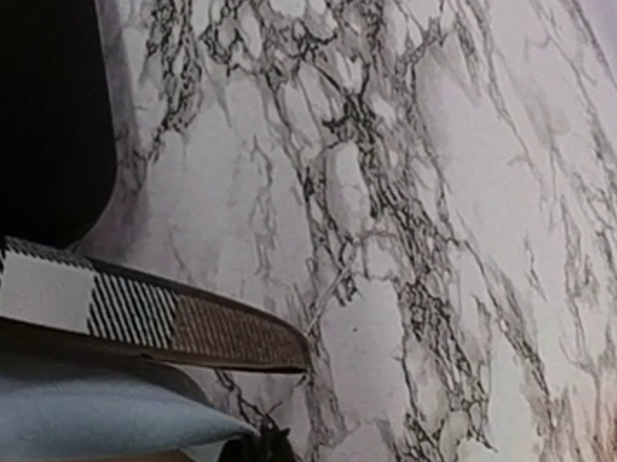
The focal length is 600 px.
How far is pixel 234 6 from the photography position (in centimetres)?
23.4

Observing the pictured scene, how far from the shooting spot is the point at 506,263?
295 mm

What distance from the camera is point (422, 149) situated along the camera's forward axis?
0.277 m

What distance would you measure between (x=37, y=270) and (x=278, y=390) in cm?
12.3

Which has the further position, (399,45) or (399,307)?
(399,45)

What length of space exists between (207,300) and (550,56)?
1.184 feet

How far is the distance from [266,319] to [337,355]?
0.104 meters

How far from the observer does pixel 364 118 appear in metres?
0.260

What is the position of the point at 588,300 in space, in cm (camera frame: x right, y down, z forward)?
(16.9, 4.5, 33.6)

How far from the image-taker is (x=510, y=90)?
34.2cm

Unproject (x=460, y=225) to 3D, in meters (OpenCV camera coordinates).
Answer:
(0.072, -0.002, 0.279)

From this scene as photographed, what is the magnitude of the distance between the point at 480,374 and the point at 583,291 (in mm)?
114

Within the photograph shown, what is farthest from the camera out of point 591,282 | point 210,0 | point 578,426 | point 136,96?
point 591,282

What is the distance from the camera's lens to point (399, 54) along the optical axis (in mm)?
287

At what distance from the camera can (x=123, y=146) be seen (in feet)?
0.628

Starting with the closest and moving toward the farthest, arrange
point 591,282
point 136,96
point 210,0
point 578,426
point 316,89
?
point 136,96 → point 210,0 → point 316,89 → point 578,426 → point 591,282

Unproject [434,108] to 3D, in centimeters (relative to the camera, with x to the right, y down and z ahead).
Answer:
(6.4, -6.1, 29.2)

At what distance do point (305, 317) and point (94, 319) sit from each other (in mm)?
123

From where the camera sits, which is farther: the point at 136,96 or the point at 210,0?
the point at 210,0

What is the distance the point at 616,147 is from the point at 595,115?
33mm

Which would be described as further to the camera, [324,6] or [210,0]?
[324,6]

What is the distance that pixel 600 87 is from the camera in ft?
1.417

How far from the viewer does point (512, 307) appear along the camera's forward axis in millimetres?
289
